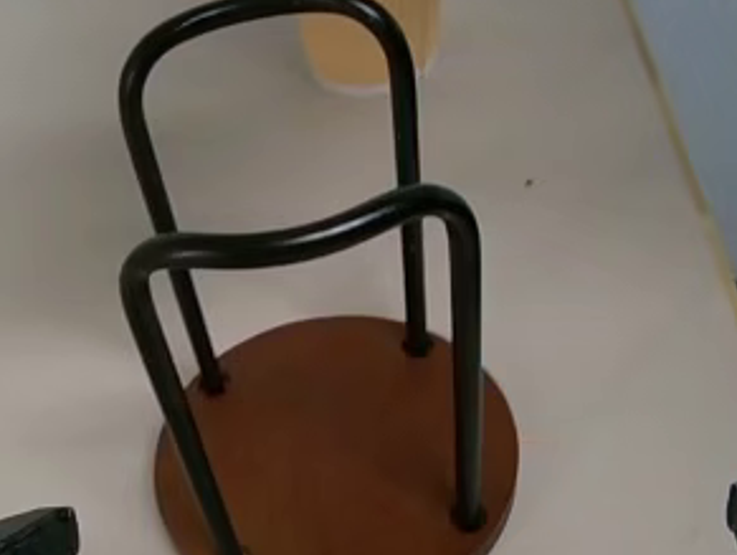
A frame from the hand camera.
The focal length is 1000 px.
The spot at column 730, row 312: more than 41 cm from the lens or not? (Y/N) N
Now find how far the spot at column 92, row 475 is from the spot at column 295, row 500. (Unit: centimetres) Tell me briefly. Around 5.9 cm, point to point.
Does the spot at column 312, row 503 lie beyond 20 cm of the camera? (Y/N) Y
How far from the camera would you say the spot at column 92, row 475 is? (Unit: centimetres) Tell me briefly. About 26.9 cm from the camera.
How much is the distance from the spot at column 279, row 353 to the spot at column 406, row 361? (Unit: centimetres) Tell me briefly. Around 3.7 cm, point to point.
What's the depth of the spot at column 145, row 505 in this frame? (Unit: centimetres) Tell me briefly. About 26.2 cm from the camera.
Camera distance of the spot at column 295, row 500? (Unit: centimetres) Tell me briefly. Looks like 25.6 cm.
